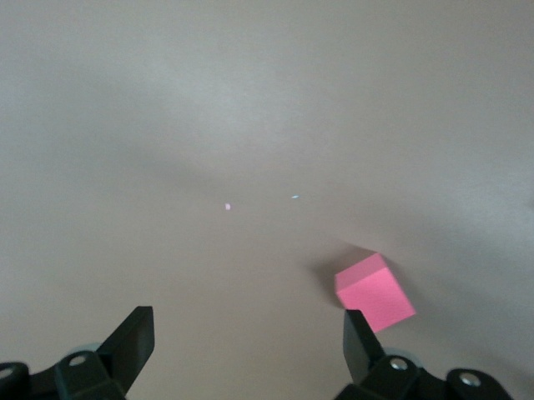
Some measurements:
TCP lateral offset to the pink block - Right 114 millimeters
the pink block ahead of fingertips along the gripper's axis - 174 millimeters
